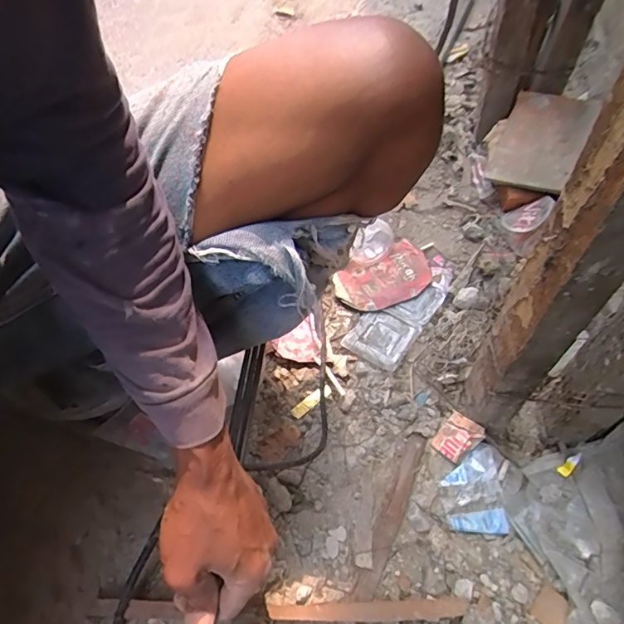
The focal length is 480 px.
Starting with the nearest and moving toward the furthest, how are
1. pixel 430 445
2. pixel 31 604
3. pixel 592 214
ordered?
pixel 592 214, pixel 31 604, pixel 430 445

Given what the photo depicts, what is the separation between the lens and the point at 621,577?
472 millimetres

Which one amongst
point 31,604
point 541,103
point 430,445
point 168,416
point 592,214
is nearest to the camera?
point 592,214

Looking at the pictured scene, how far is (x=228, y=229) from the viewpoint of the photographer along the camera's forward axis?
0.35 meters

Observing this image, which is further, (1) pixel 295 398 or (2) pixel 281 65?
(1) pixel 295 398

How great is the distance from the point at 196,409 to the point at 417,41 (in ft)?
0.96

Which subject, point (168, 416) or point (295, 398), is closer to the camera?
point (168, 416)

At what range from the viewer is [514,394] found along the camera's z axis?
494 millimetres

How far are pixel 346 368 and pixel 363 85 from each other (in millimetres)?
383

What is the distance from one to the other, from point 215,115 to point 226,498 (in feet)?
0.90

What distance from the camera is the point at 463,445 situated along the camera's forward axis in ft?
1.83

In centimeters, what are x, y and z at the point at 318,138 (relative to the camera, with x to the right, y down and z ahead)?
(0.4, -11.7, 32.2)

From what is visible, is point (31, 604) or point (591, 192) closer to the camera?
point (591, 192)

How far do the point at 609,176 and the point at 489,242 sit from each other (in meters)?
0.46

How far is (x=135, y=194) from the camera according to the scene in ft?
0.95

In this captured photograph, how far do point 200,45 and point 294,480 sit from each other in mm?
943

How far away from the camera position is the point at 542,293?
375mm

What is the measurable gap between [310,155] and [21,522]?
44.7 cm

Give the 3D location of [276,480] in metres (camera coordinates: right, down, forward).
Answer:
(-0.040, 0.188, 0.534)

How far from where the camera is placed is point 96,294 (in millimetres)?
298

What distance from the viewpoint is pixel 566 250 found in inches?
13.21

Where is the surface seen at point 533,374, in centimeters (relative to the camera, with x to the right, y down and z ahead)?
(21.2, 6.0, 45.8)

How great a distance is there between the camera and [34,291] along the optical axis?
356 mm
